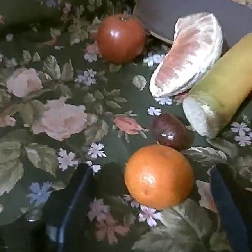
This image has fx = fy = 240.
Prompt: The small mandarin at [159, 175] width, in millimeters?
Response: 31mm

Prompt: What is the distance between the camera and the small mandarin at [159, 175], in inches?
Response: 4.1in

